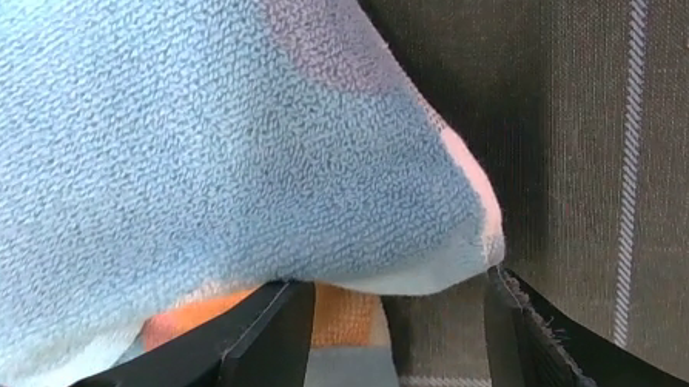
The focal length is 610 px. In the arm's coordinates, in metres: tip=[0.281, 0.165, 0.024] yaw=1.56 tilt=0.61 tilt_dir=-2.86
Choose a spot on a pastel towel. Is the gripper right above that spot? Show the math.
Pastel towel: at (167, 116)
Going straight down, the gripper lands at: (396, 288)
Gap right in the image ≈ -0.046 m
Gap up in the image ≈ 0.043 m
Image right, in the arm's axes = (cos(yaw), sin(yaw)) = (cos(1.56), sin(1.56)) = (0.011, 1.000)
Image up, in the arm's axes = (-sin(yaw), cos(yaw)) = (-1.000, 0.011)
Move = gap right · image right + gap up · image up = -0.046 · (0.011, 1.000) + 0.043 · (-1.000, 0.011) = (-0.044, -0.046) m
Target = tip + move = (0.281, 0.165) + (-0.044, -0.046) = (0.237, 0.119) m
Distance to move = √((-0.044)² + (-0.046)²) = 0.064 m
Lined up (within 0.02 m)? 0.064 ≥ 0.02, so no
